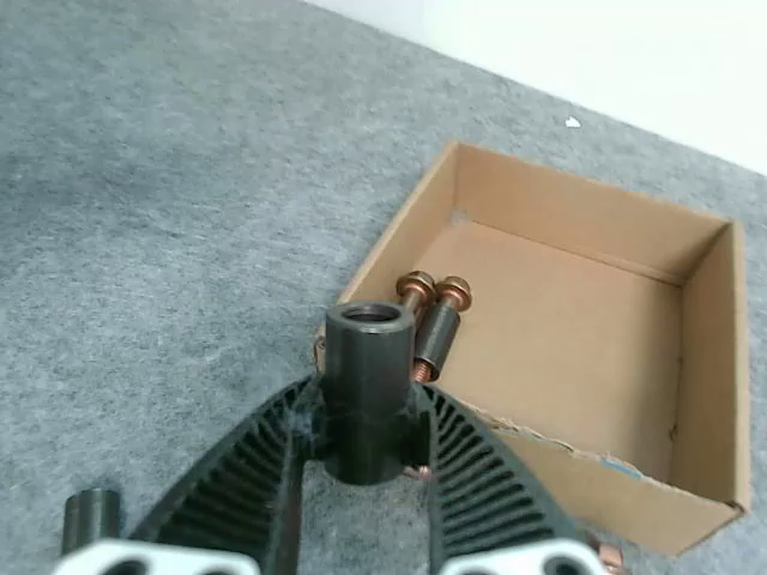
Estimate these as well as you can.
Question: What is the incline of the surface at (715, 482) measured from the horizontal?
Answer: 88 degrees

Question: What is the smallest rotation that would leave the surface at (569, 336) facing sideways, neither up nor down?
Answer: 90 degrees

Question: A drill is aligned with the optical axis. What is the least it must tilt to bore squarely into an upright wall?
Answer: 47 degrees

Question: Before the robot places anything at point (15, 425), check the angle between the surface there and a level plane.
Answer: 0 degrees

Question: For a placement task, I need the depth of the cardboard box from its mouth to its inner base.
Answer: 1.9 inches

